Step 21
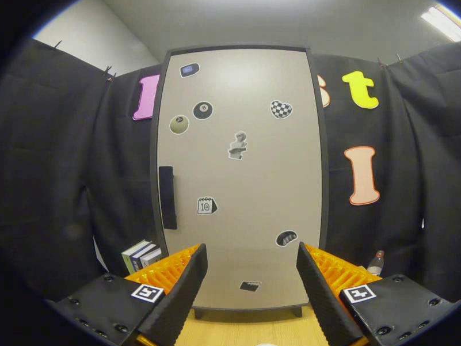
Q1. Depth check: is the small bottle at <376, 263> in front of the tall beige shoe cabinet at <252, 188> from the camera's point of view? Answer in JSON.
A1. {"answer": false}

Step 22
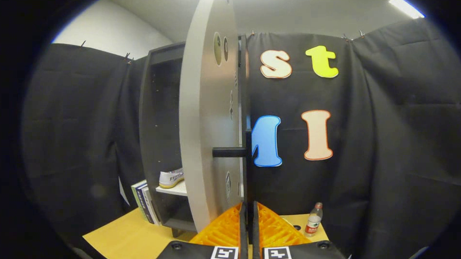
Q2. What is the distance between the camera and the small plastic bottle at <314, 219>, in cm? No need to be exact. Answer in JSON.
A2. {"answer_cm": 23}

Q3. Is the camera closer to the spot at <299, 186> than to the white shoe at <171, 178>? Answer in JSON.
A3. {"answer": false}

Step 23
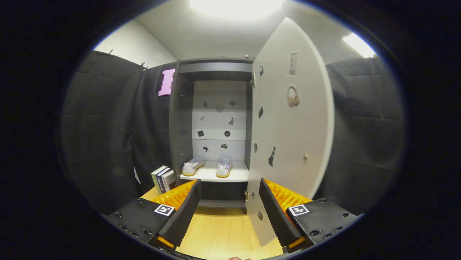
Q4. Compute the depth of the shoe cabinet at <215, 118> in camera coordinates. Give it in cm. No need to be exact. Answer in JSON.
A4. {"answer_cm": 74}

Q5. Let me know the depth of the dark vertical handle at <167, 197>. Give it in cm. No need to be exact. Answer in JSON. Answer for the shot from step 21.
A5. {"answer_cm": 36}

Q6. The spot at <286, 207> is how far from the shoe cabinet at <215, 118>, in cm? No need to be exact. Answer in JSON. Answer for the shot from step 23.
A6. {"answer_cm": 70}

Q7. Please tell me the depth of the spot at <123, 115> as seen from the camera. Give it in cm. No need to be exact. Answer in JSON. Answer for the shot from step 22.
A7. {"answer_cm": 52}

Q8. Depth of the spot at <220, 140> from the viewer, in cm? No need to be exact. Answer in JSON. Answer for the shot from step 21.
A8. {"answer_cm": 38}

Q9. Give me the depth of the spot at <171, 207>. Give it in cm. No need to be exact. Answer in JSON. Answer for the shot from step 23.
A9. {"answer_cm": 7}

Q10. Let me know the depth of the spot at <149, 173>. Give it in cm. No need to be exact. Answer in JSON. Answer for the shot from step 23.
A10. {"answer_cm": 84}

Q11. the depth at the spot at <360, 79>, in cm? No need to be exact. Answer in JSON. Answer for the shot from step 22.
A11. {"answer_cm": 31}

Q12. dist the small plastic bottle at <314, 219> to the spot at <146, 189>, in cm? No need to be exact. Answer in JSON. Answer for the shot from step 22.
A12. {"answer_cm": 37}

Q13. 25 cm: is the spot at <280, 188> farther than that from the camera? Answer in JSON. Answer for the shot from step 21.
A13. {"answer": true}

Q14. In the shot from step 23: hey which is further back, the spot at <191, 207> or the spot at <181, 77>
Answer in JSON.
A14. {"answer": "spot at <181, 77>"}

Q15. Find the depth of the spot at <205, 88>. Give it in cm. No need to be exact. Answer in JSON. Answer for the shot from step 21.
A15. {"answer_cm": 38}

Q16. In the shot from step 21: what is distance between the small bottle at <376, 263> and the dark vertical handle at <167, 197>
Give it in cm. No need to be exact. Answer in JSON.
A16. {"answer_cm": 79}

